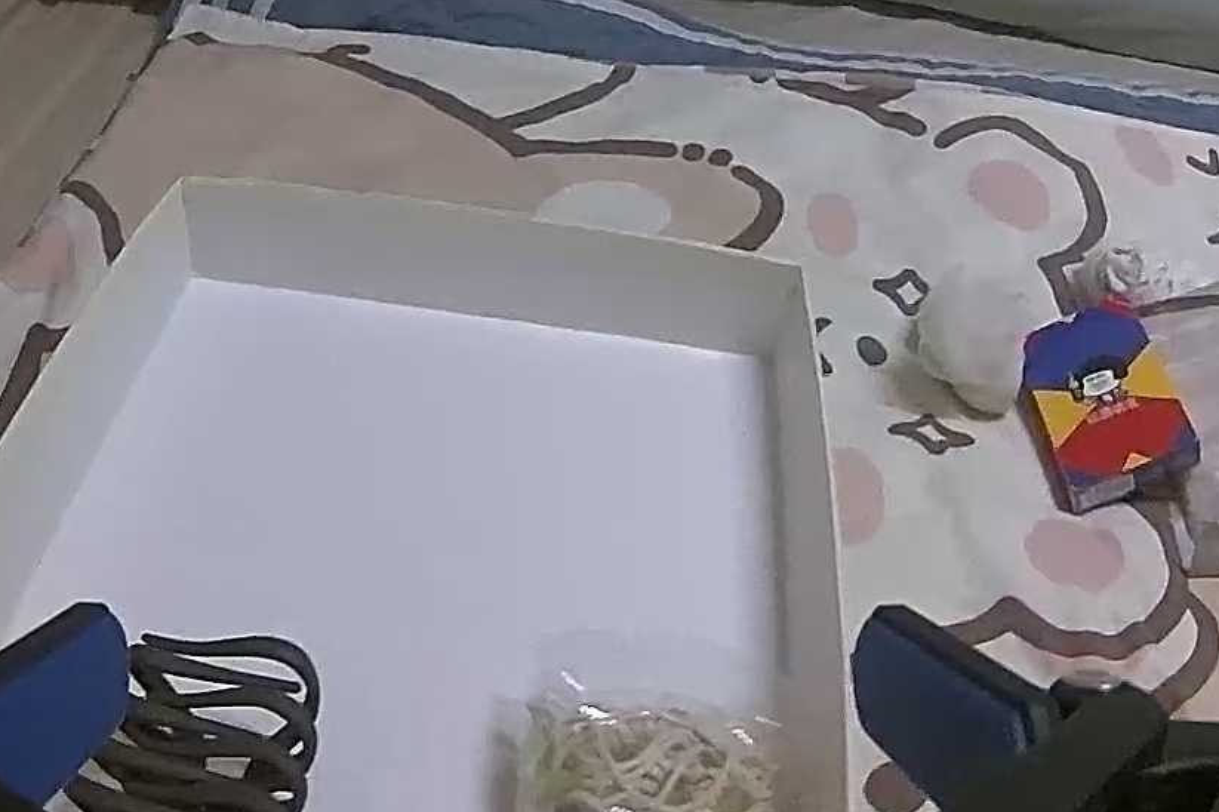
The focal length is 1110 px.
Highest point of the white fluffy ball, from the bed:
29 mm
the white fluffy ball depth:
432 mm
